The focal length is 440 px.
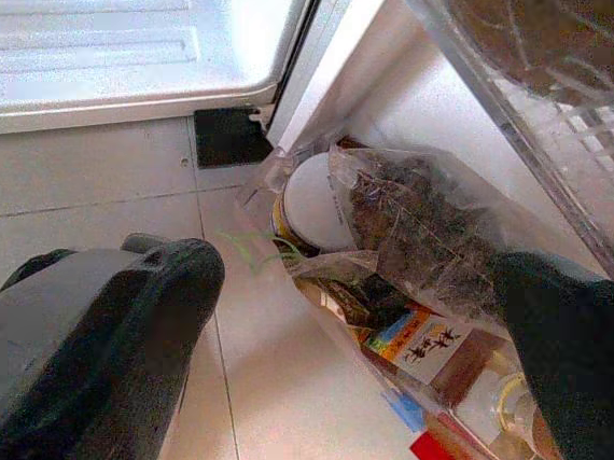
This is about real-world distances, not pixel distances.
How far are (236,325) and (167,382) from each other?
0.465m

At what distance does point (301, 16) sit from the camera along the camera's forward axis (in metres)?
0.344

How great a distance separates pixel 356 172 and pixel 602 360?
0.819 feet

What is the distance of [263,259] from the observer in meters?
0.544

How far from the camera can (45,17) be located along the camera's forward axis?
0.406 metres

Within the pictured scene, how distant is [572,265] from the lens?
3.31 inches

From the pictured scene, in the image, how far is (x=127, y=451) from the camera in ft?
0.216

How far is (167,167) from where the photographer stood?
0.524 metres

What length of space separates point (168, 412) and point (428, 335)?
23.4 centimetres

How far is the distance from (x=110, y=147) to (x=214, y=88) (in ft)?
0.507

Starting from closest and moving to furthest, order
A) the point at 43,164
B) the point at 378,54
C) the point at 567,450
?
1. the point at 567,450
2. the point at 378,54
3. the point at 43,164

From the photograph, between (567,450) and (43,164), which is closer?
(567,450)

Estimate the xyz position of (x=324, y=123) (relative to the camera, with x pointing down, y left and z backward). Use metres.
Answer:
(-0.095, -0.016, -0.382)

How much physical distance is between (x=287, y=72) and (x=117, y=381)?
403mm

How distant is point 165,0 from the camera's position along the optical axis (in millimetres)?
429

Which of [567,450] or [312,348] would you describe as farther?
[312,348]

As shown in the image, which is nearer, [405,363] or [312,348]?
[405,363]

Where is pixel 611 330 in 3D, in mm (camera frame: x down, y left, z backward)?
(16, -48, -66)

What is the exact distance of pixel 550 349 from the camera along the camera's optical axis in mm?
80

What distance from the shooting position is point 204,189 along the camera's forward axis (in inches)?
21.01

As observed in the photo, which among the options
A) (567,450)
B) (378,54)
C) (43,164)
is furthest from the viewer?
(43,164)

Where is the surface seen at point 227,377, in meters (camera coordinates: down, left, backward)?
(0.178, 0.095, -0.527)

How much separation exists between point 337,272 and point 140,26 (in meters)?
0.320
